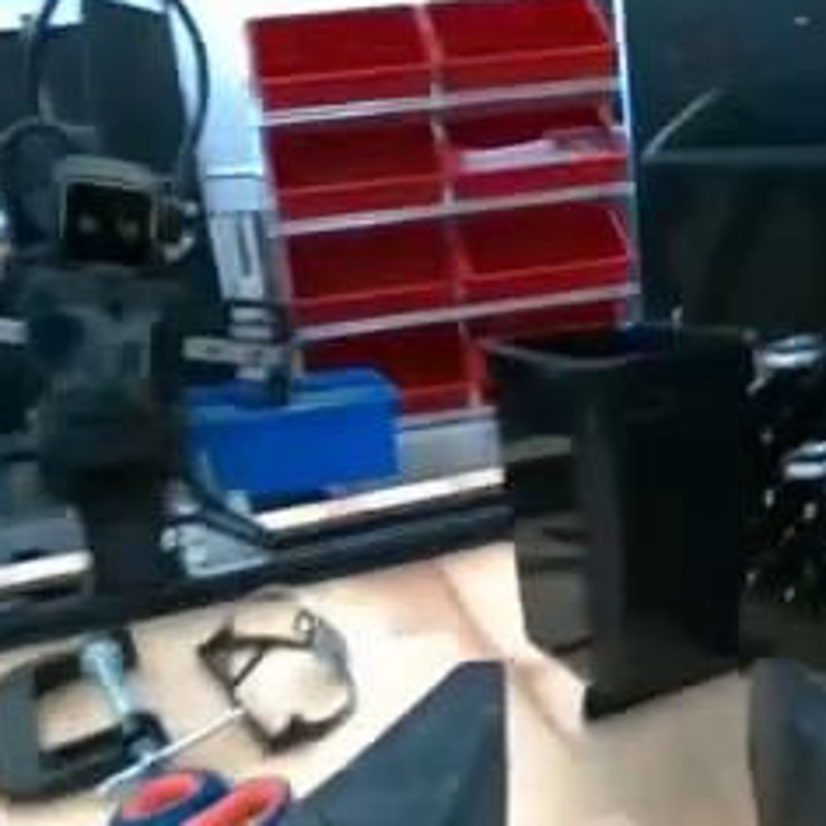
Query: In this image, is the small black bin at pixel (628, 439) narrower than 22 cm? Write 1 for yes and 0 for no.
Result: 1
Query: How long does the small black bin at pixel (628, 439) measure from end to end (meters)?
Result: 0.156 m.
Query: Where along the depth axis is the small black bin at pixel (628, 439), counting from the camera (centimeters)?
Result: 41.7 cm.
